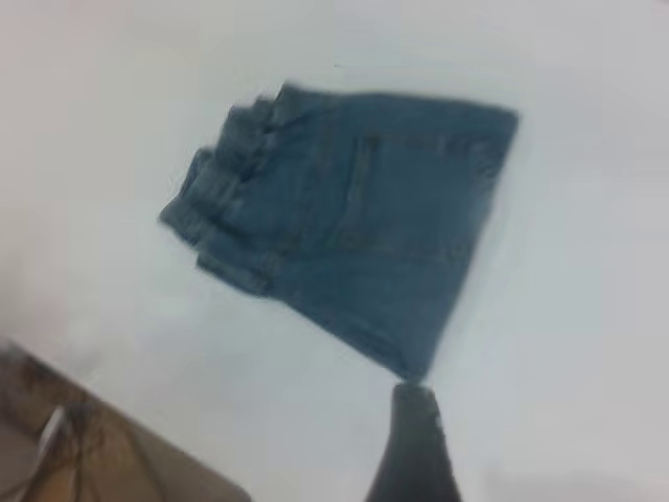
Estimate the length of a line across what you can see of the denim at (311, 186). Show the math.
Real size: about 28.9 cm
Opposite edges: (211, 147), (472, 251)
Apparent size = sqrt((472 - 211)^2 + (251 - 147)^2) = 281 px
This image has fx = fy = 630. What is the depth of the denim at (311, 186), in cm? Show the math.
Distance from the camera = focal length * real size / apparent size = 630 * 28.9 / 281 = 64.8 cm
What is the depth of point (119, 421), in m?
0.612
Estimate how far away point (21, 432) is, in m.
0.628
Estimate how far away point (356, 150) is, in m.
0.617
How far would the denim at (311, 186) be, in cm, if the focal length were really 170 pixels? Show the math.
Distance from the camera = focal length * real size / apparent size = 170 * 28.9 / 281 = 17.5 cm
